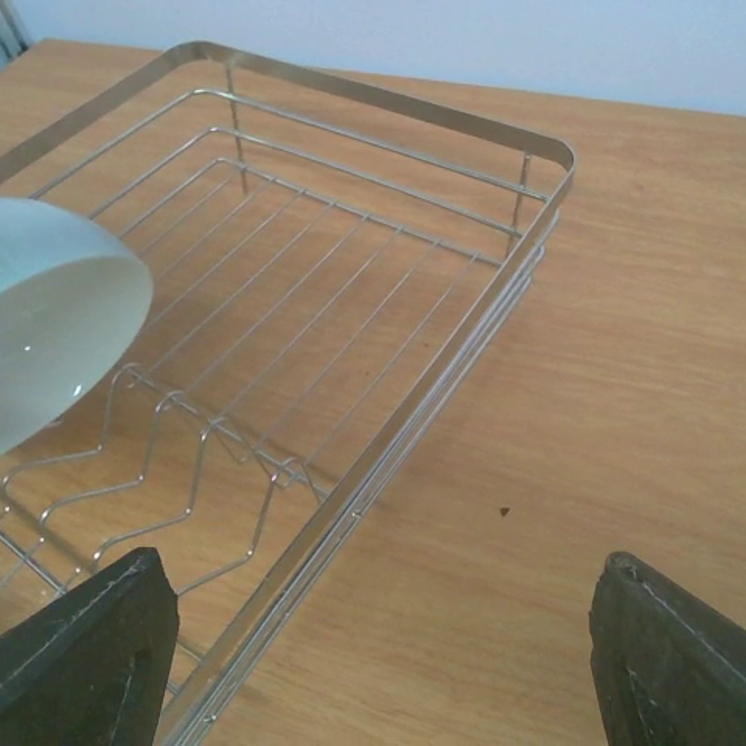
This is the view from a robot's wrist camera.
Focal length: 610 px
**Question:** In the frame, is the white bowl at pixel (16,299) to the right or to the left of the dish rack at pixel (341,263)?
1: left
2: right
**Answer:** 1

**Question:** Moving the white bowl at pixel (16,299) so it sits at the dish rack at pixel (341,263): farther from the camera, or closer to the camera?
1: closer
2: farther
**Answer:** 2

